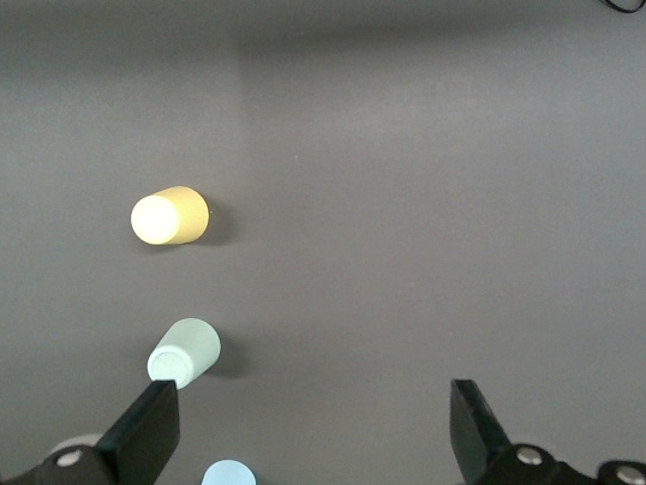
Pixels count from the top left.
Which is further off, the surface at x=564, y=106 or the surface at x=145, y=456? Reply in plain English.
Farther: the surface at x=564, y=106
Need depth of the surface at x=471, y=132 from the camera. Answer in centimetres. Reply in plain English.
Approximately 59 cm.
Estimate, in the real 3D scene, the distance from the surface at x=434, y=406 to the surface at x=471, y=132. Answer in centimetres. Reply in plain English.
They're about 38 cm apart.
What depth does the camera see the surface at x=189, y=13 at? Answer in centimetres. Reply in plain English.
Roughly 59 cm.
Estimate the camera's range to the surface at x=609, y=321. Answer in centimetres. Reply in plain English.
It's roughly 62 cm from the lens.
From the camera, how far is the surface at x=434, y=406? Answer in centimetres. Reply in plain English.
About 64 cm from the camera.
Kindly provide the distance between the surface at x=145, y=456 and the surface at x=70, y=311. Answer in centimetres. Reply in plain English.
The distance is about 60 cm.
